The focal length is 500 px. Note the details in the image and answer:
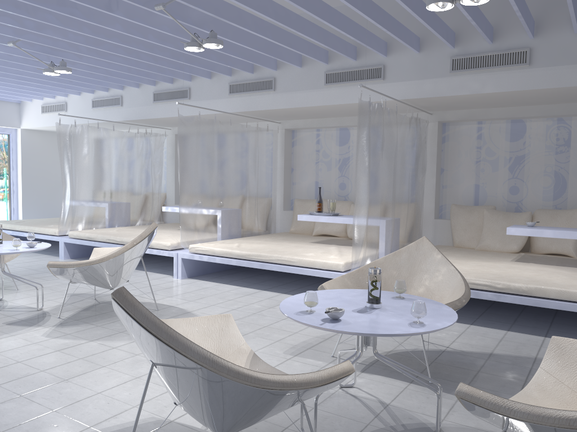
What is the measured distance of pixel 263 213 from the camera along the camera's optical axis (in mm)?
7003

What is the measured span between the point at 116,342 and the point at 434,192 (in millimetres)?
4111

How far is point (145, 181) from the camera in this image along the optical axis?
7990mm

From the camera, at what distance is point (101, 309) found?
4274mm

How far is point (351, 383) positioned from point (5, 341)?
92.7 inches

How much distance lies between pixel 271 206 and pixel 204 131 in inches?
66.1

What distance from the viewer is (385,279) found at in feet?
11.4

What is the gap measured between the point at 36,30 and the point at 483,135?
486 cm

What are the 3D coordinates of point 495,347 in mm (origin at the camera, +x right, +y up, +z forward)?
(1437, -915, 3476)

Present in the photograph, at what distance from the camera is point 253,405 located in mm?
1643

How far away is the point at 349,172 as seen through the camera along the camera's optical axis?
6881mm

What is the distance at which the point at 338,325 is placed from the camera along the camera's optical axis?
2066 mm

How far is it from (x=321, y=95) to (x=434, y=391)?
4108 mm

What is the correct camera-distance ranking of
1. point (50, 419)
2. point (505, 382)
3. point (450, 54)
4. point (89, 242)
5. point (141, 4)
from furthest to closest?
1. point (89, 242)
2. point (450, 54)
3. point (141, 4)
4. point (505, 382)
5. point (50, 419)

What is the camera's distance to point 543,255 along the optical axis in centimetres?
519

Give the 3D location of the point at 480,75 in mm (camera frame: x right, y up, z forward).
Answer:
(1832, 1344, 4758)

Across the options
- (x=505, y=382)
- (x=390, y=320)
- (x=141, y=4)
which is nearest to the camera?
(x=390, y=320)

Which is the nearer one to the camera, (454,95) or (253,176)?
(454,95)

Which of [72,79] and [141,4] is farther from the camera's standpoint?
[72,79]

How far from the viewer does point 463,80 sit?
485 centimetres

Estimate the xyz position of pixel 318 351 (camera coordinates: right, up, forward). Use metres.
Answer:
(0.20, -0.90, 3.33)

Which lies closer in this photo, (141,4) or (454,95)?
(141,4)

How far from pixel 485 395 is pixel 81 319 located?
10.9ft
